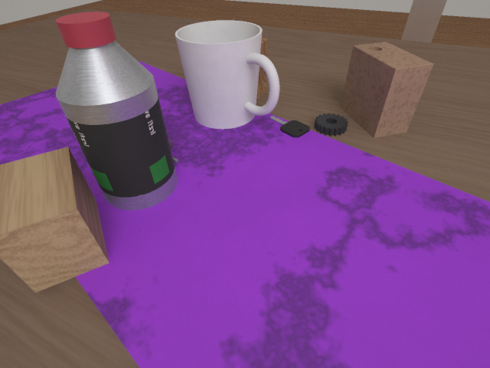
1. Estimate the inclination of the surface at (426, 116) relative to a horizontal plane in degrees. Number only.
0
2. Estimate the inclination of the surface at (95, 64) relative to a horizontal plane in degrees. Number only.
54
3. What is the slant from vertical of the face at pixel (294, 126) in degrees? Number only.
90
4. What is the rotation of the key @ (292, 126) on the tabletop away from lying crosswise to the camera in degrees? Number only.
48
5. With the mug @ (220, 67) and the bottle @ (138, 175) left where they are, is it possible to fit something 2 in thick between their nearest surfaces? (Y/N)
Y
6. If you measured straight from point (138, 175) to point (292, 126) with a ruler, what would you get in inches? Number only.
7
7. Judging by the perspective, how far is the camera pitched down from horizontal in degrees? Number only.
42
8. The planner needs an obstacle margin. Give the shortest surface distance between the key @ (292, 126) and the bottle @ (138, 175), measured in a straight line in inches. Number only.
5
